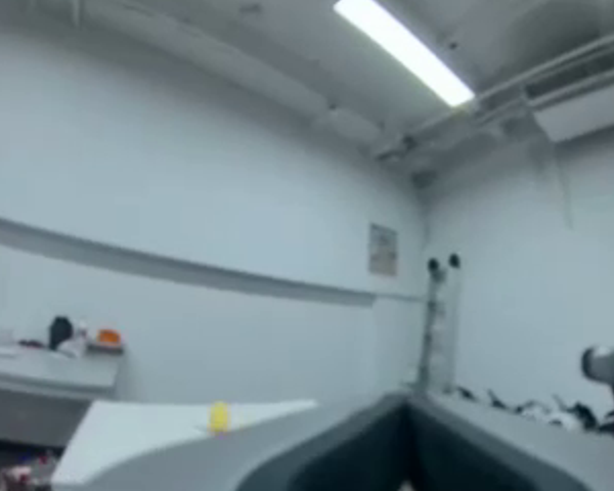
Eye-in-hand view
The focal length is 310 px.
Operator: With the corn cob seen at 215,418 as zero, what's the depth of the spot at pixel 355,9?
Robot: 0.66 metres.
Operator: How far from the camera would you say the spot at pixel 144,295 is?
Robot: 2.25 metres.
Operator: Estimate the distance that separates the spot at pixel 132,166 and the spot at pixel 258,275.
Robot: 1.27 metres.
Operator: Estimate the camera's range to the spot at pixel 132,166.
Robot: 2.25 metres.
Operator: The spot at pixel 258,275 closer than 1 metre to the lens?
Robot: Nope.
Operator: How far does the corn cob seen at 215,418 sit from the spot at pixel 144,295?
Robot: 1.62 metres.
